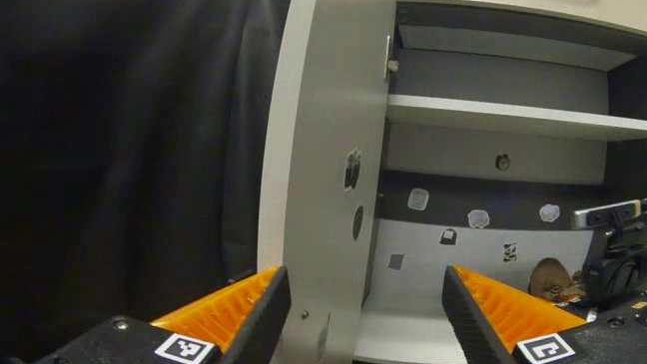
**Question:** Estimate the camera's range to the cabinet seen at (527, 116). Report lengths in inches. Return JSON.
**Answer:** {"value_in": 12.9}

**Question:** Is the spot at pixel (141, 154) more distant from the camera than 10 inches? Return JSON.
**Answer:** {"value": true}

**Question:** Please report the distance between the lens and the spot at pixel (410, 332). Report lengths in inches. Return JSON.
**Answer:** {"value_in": 20.5}

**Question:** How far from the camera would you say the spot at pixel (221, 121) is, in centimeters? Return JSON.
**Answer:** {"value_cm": 77.3}

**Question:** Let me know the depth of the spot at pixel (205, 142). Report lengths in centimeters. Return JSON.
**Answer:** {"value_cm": 73.8}

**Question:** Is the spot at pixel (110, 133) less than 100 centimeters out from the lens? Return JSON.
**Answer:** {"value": true}

